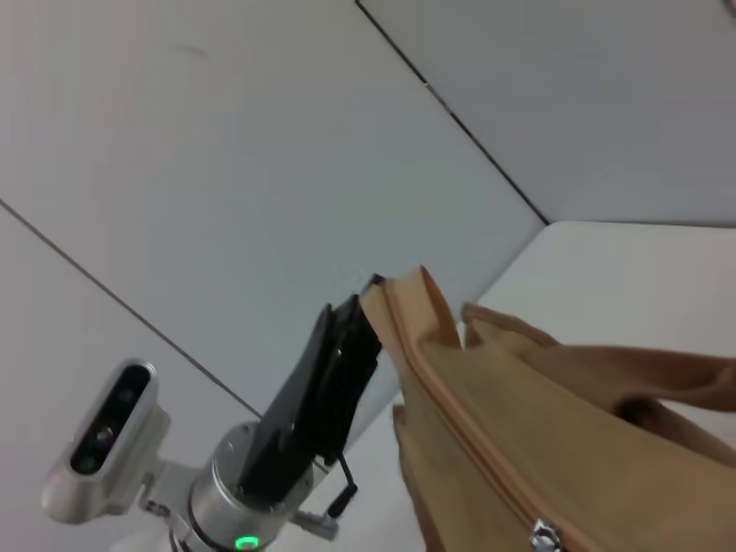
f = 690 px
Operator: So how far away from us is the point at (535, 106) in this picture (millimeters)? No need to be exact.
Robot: 672 mm
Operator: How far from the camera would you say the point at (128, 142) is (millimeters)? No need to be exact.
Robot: 700 mm
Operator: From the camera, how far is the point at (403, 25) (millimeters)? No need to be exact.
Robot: 752 mm
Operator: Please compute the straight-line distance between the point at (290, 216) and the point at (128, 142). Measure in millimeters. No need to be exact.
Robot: 179 mm
